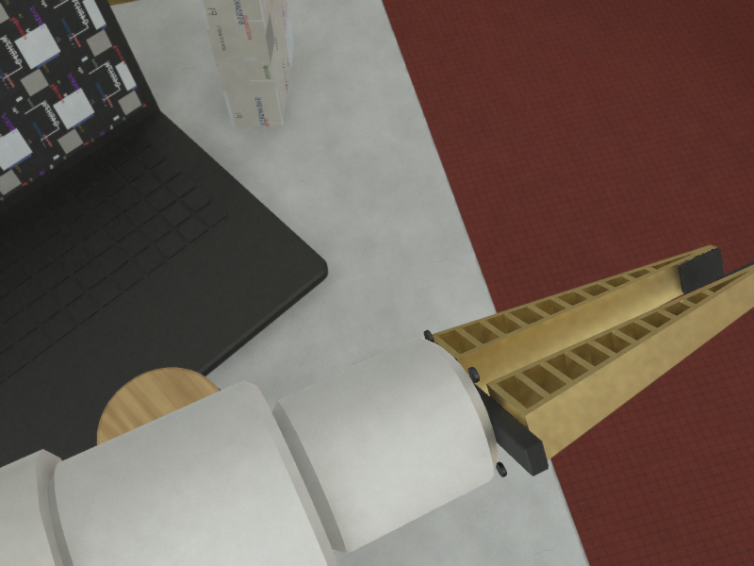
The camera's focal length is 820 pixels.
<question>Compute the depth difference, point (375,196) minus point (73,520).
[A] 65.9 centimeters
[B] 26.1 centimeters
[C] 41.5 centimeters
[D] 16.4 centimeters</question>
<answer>[C]</answer>
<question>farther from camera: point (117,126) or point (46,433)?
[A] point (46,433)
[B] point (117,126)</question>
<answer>[B]</answer>
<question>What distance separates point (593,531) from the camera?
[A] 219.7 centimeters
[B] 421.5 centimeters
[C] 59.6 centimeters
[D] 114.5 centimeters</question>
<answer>[D]</answer>
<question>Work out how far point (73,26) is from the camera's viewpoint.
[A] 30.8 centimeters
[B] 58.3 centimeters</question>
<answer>[B]</answer>
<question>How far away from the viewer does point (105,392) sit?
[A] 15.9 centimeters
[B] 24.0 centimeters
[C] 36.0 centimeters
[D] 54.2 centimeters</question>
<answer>[D]</answer>
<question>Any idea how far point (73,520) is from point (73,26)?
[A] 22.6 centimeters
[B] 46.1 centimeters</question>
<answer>[B]</answer>
